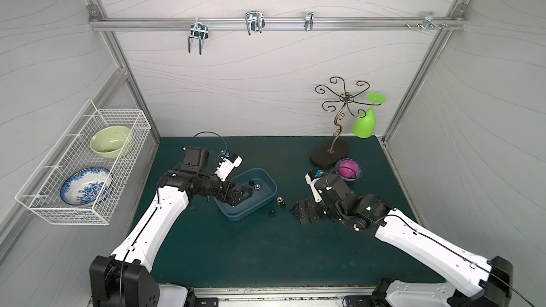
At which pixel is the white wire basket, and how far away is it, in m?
(83, 179), 0.648 m
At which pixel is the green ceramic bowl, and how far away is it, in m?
(108, 142), 0.729 m
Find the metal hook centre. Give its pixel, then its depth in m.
(255, 23), 0.769 m
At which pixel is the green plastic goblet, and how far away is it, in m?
(363, 127), 0.973 m
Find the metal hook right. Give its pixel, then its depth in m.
(428, 21), 0.780 m
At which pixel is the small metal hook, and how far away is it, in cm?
(308, 24), 79.2 cm
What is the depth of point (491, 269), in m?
0.414
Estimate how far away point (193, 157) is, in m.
0.629
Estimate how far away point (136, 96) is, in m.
1.037
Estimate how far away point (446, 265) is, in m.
0.431
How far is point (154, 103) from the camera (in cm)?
109.9
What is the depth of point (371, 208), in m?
0.521
